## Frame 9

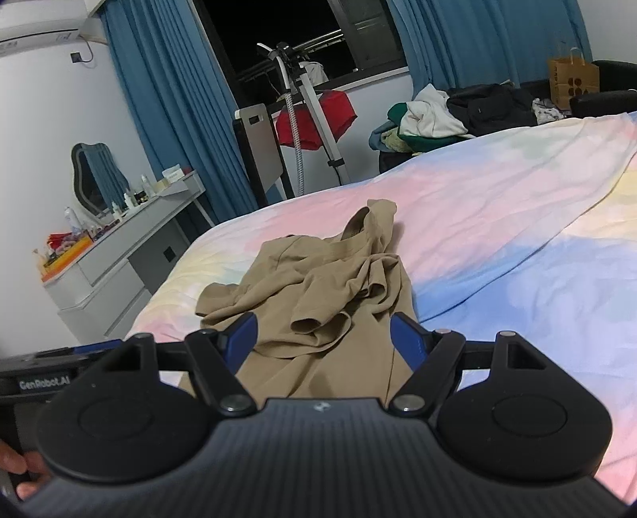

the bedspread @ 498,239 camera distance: 32.4 centimeters
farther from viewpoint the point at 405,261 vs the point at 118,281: The point at 118,281
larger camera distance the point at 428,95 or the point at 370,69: The point at 370,69
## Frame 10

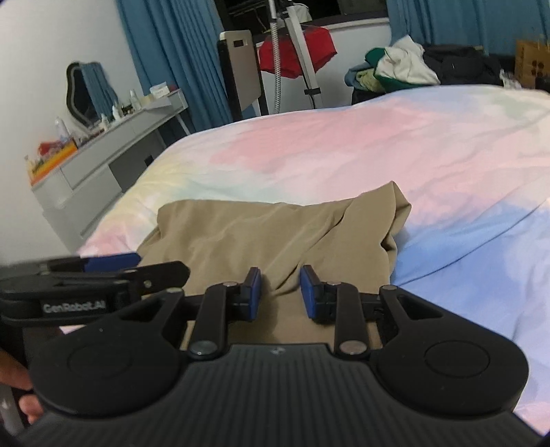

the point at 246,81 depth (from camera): 102.2 centimeters
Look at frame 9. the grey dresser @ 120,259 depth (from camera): 118.5 centimeters
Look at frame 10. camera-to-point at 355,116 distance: 41.5 centimeters
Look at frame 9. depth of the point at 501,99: 90.5 centimeters
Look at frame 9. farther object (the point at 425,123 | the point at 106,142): The point at 106,142
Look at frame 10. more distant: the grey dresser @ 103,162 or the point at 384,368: The grey dresser @ 103,162
